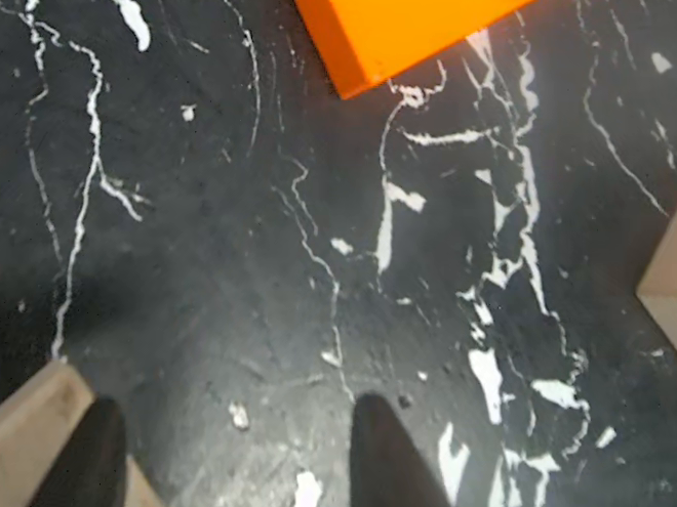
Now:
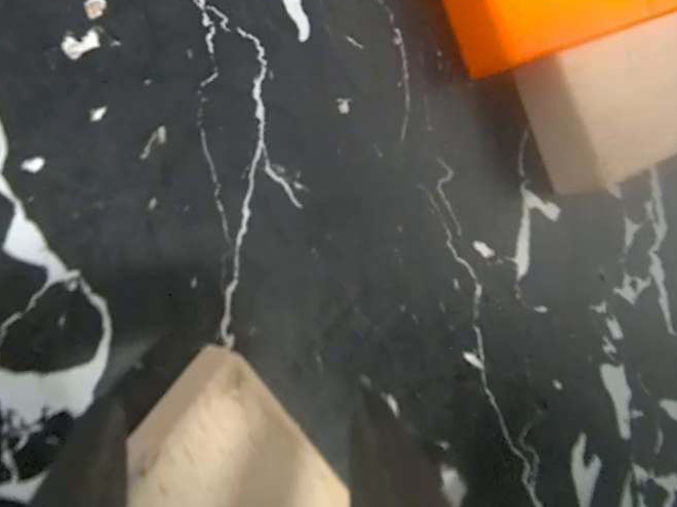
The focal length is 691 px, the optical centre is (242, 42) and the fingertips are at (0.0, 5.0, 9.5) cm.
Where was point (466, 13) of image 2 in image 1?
[317, 14]
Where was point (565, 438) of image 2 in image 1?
[431, 430]
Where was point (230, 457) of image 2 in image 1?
[40, 474]
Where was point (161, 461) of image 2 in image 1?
out of view
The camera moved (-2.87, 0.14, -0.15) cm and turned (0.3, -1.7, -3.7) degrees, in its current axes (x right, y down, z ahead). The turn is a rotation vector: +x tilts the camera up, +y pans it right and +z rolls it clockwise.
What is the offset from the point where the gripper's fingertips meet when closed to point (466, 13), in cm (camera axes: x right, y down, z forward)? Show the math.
Match in image 1: (317, 14)
Lens distortion: small
With the camera's turn undone = (317, 14) rotated by (-0.3, 1.7, 3.7) degrees = (339, 23)
Parallax in x = 339 - 466 = -127 px
Pixels from centre = 339 - 242 = 97 px
Depth = (focal length × move right - pixels from centre × move ahead) / parallax = (691 × (-2.87) - 97 × (-0.15)) / (-127) = (-1983.17 - (-14.55)) / (-127) = -1968.62 / (-127) = 15.5 cm
Right of the camera = (x - centre x) × depth / focal length = (466 - 242) × 15.5 / 691 = 5.0 cm
Down from the camera = (y - centre y) × depth / focal length = (13 - 42) × 15.5 / 691 = -0.7 cm
Offset = (right, down, depth) - fingertips = (5.0, -0.7, 15.5) - (0.0, 5.0, 9.5) = (5.0, -5.7, 6.0) cm
Between the fingers? no
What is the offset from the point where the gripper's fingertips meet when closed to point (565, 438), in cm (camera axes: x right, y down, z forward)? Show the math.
Match in image 1: (431, 430)
Lens distortion: small
With the camera's turn undone = (431, 430) rotated by (-0.3, 1.7, 3.7) degrees = (428, 450)
Parallax in x = 428 - 565 = -137 px
Pixels from centre = 428 - 242 = 186 px
Depth = (focal length × move right - pixels from centre × move ahead) / parallax = (691 × (-2.87) - 186 × (-0.15)) / (-137) = (-1983.17 - (-27.9)) / (-137) = -1955.27 / (-137) = 14.3 cm
Right of the camera ≈ 6.7 cm
Down from the camera ≈ 7.8 cm
Offset = (right, down, depth) - fingertips = (6.7, 7.8, 14.3) - (0.0, 5.0, 9.5) = (6.7, 2.8, 4.8) cm
Between the fingers? no
